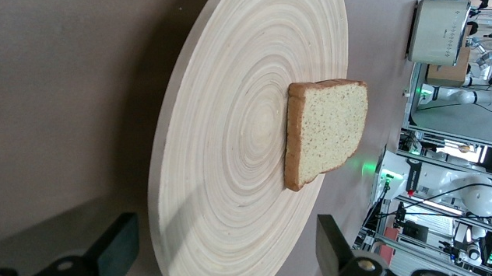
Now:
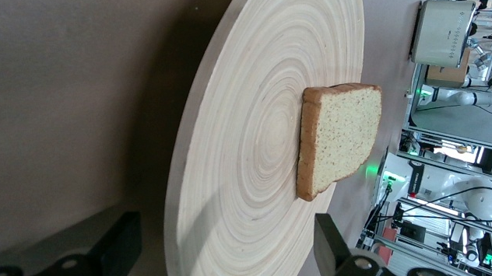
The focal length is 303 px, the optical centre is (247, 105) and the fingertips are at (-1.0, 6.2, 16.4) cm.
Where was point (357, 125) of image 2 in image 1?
[343, 119]
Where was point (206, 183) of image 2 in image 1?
[190, 167]
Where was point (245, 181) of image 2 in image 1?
[231, 169]
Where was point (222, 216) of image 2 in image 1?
[207, 200]
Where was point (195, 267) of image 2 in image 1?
[181, 245]
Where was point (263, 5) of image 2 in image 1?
[239, 4]
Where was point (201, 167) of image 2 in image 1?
[183, 151]
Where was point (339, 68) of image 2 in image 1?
[324, 65]
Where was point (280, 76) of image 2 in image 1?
[264, 71]
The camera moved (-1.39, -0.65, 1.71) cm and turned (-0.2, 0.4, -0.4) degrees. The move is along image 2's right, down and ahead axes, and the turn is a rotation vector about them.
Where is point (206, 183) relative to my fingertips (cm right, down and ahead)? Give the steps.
In image 1: (190, 167)
Lens distortion: small
With the camera's turn undone = (190, 167) rotated by (0.2, -0.4, 0.4) degrees = (187, 166)
Disparity in x = 187 − 206 = -19 px
Pixels from centre = 187 − 247 = -60 px
Depth = (focal length × move right − pixels from centre × move ahead) ÷ disparity = (303 × (-1.39) − (-60) × 1.71) ÷ (-19) = (-421.17 − (-102.6)) ÷ (-19) = -318.57 ÷ (-19) = 16.8 cm
Right of the camera = (x − centre x) × depth ÷ focal length = (206 − 247) × 16.8 ÷ 303 = -2.3 cm
Down from the camera = (y − centre y) × depth ÷ focal length = (183 − 105) × 16.8 ÷ 303 = 4.3 cm
From the fingertips = (right, down, depth) − fingertips = (-2.3, 4.3, 16.8) − (-1.0, 6.2, 16.4) = (-1.3, -1.9, 0.4) cm
Would closing now pinch that exact spot? no
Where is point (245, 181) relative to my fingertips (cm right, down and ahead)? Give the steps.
In image 1: (231, 169)
Lens distortion: small
With the camera's turn undone = (231, 169) rotated by (0.2, -0.4, 0.4) degrees = (228, 168)
Disparity in x = 228 − 245 = -17 px
Pixels from centre = 228 − 247 = -19 px
Depth = (focal length × move right − pixels from centre × move ahead) ÷ disparity = (303 × (-1.39) − (-19) × 1.71) ÷ (-17) = (-421.17 − (-32.49)) ÷ (-17) = -388.68 ÷ (-17) = 22.9 cm
Right of the camera = (x − centre x) × depth ÷ focal length = (245 − 247) × 22.9 ÷ 303 = -0.2 cm
Down from the camera = (y − centre y) × depth ÷ focal length = (181 − 105) × 22.9 ÷ 303 = 5.7 cm
From the fingertips = (right, down, depth) − fingertips = (-0.2, 5.7, 22.9) − (-1.0, 6.2, 16.4) = (0.8, -0.5, 6.5) cm
Would closing now pinch that exact spot? no
